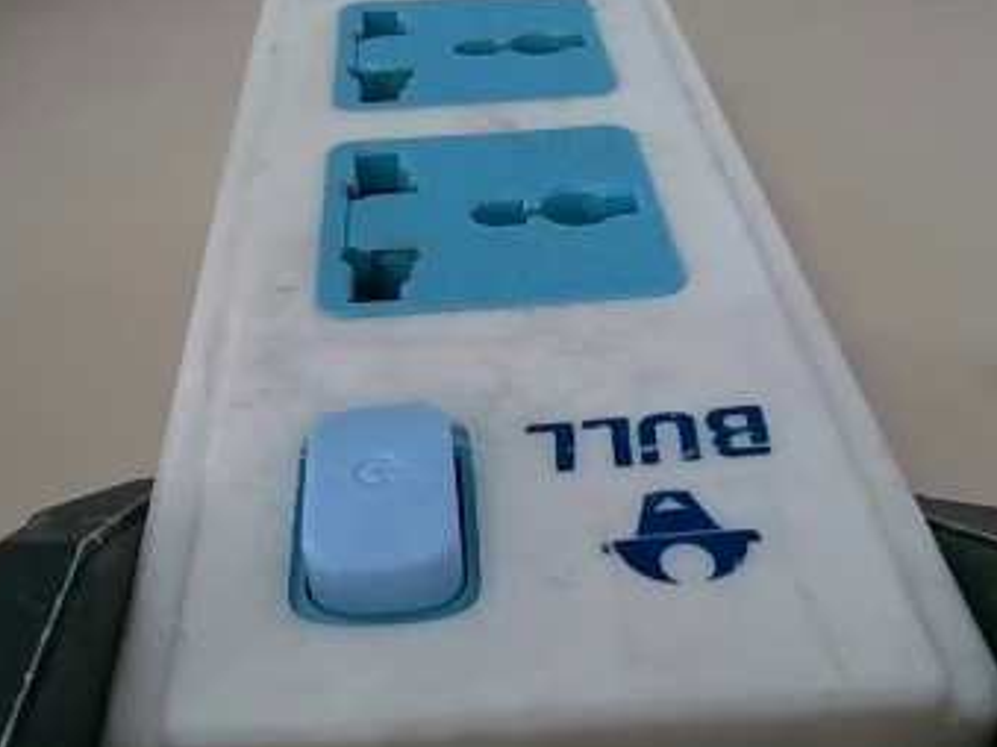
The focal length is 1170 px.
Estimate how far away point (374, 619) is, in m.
0.074
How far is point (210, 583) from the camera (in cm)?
7.7
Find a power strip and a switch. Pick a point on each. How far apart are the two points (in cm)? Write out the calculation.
Power strip: at (548, 610), depth ≈ 7.4 cm
Switch: at (377, 527), depth ≈ 7.6 cm
Offset across the image ≈ 1.2 cm
Depth offset = 7.6 − 7.4 = 0.2 cm
Straight-line distance = √(offset across the image² + depth offset²) = √(1.2² + 0.2²) = 1.2 cm
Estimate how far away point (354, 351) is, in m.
0.097
